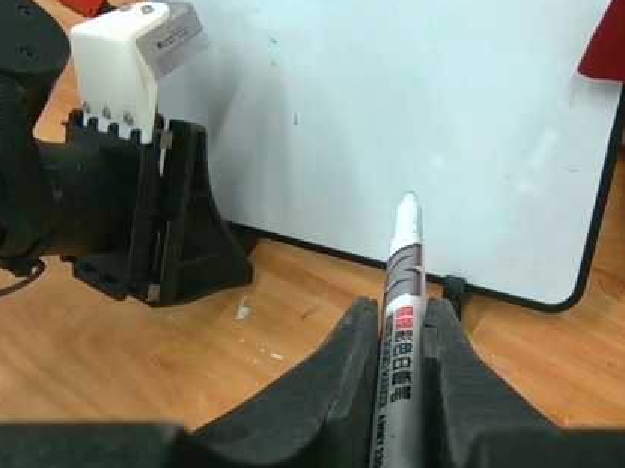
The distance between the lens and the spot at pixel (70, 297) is 47.9 cm.
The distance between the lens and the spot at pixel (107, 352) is 44.8 cm.
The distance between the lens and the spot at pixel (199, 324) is 44.6 cm.
